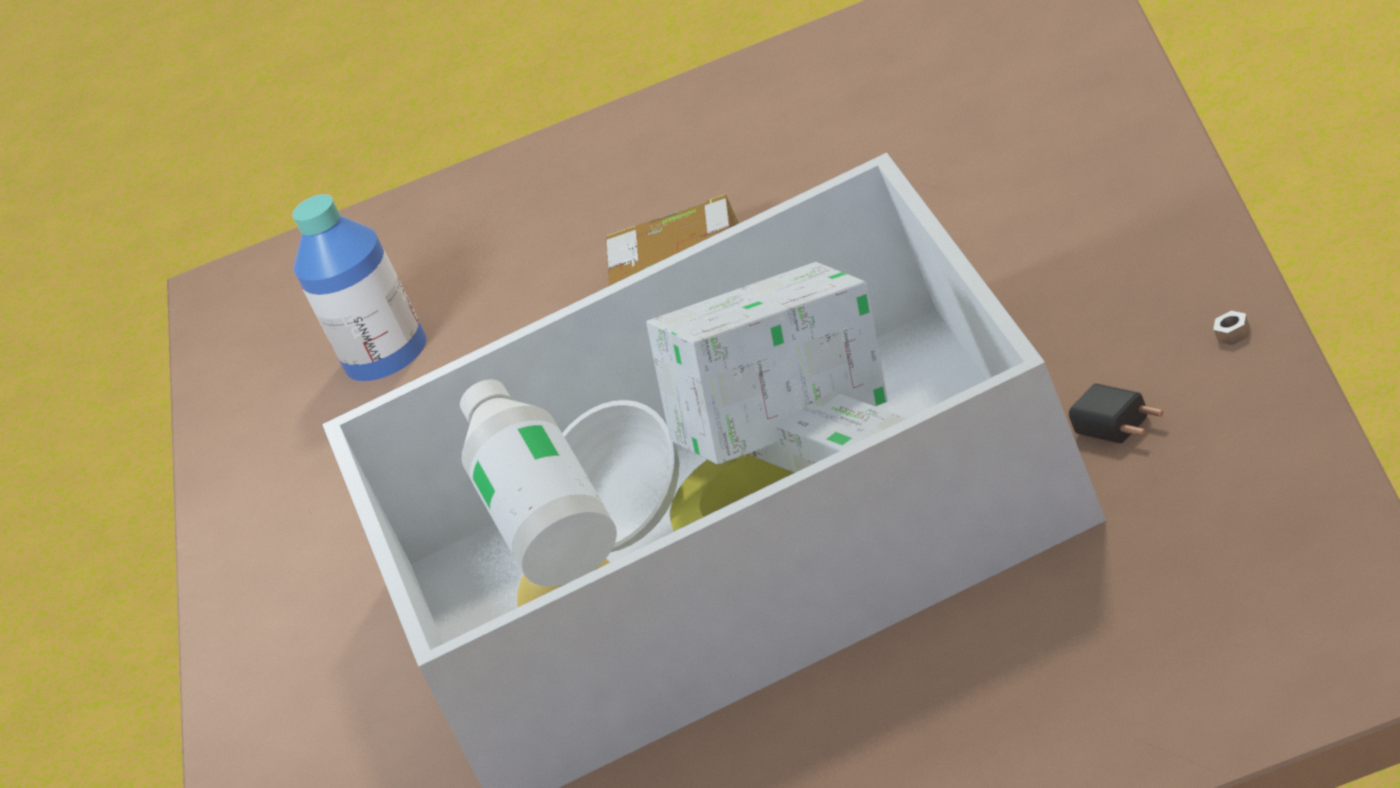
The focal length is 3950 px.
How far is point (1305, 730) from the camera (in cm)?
212.8
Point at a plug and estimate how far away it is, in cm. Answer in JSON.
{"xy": [1110, 413], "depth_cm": 239.2}
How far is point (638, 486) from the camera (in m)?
2.46
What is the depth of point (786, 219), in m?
2.53
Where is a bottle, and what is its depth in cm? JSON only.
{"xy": [534, 487], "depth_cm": 234.8}
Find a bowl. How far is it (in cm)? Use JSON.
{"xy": [627, 464], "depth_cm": 247.7}
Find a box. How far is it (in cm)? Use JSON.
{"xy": [764, 358], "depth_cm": 237.4}
